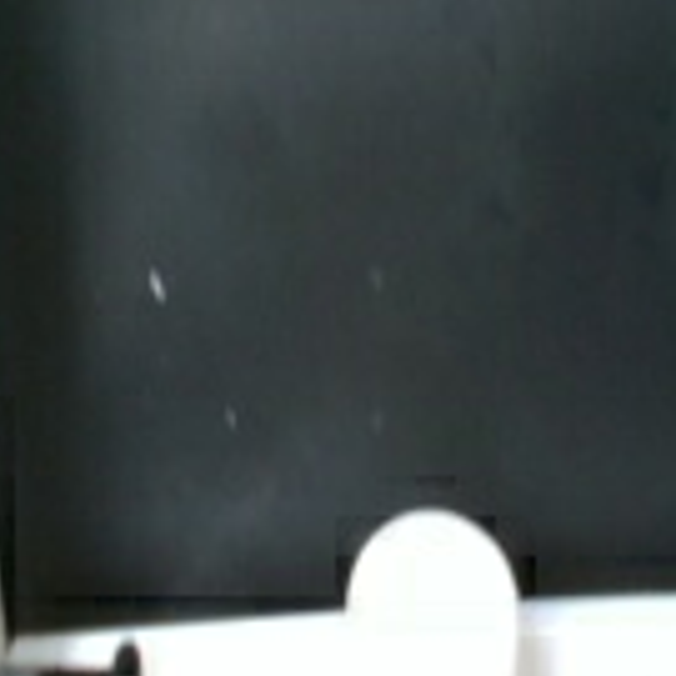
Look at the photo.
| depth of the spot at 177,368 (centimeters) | 11.1 |
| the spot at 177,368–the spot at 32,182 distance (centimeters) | 2.2 |
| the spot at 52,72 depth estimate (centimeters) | 10.2 |
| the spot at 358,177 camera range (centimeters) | 10.5 |
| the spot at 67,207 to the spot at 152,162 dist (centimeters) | 1.1 |
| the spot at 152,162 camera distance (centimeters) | 10.5 |
